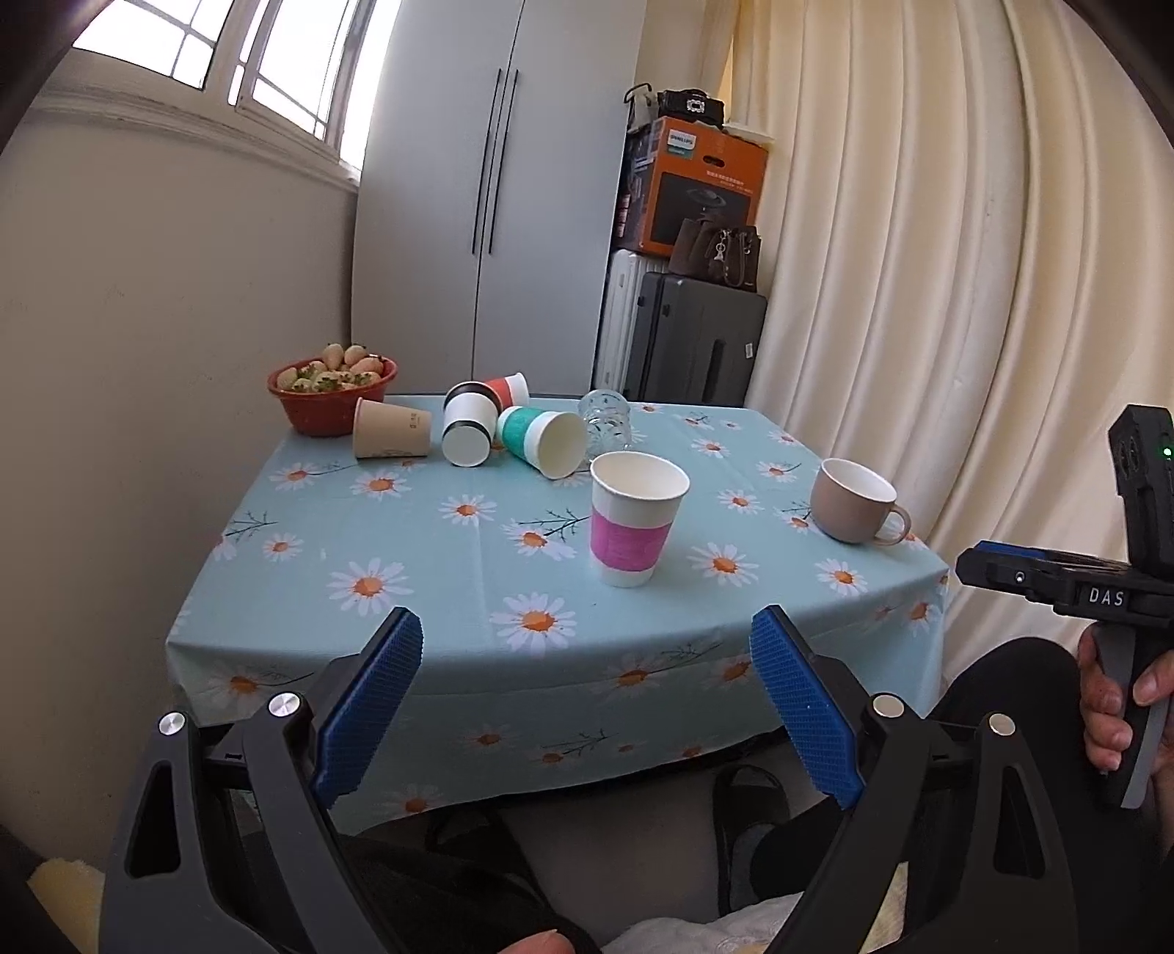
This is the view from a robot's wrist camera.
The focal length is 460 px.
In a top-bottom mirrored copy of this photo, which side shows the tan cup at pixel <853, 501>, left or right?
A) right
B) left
A
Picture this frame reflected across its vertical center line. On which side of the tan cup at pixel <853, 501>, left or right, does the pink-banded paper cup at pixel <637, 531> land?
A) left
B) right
B
